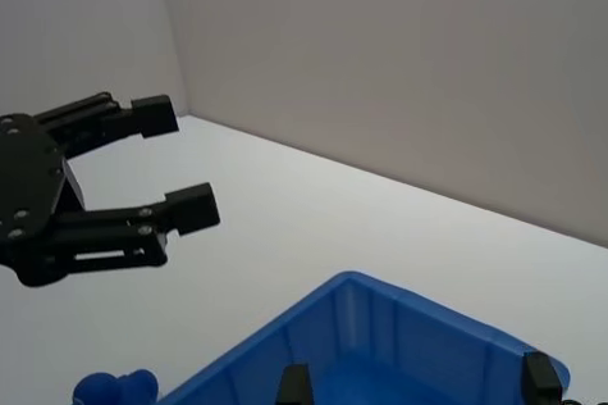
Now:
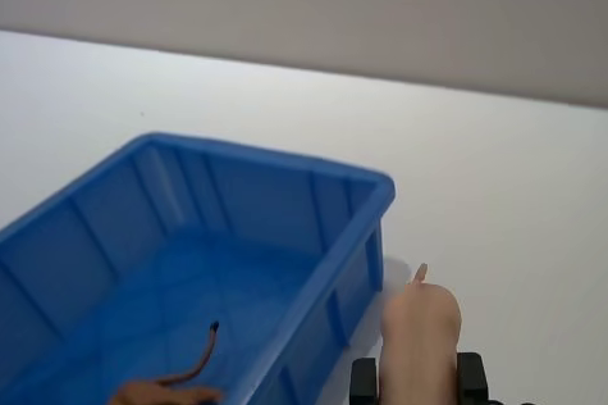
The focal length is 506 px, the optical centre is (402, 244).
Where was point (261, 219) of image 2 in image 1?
[430, 366]
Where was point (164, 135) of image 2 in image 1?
[362, 276]
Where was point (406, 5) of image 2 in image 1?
[581, 169]
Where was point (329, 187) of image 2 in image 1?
[505, 361]
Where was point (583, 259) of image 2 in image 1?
out of view
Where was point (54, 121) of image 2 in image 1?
[255, 218]
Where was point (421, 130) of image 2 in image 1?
[580, 291]
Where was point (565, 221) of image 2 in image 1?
out of view
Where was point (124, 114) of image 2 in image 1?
[311, 222]
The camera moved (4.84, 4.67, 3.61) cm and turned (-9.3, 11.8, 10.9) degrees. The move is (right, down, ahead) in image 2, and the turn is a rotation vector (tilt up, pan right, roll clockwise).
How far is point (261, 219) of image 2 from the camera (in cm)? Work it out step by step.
Same point in image 1: (430, 366)
Lens distortion: small
Without the rotation = (430, 366) rotated by (9.3, -11.8, -10.9) degrees = (341, 285)
Shift in x = 341 - 261 = 80 px
Pixels from centre = 341 - 402 = -61 px
Depth = (focal length * move right - pixels from centre * move ahead) / shift = (506 * 4.84 - (-61) * 3.61) / 80 = (2449.04 - (-220.21)) / 80 = 2669.25 / 80 = 33.4 cm
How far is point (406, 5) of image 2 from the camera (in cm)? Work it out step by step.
Same point in image 1: (581, 169)
Lens distortion: small
Without the rotation = (581, 169) rotated by (9.3, -11.8, -10.9) degrees = (451, 65)
Shift in y = 65 - 5 = 60 px
Pixels from centre = 65 - 244 = -179 px
Depth = (focal length * move down - pixels from centre * move ahead) / shift = (506 * 4.67 - (-179) * 3.61) / 60 = (2363.02 - (-646.19)) / 60 = 3009.21 / 60 = 50.2 cm
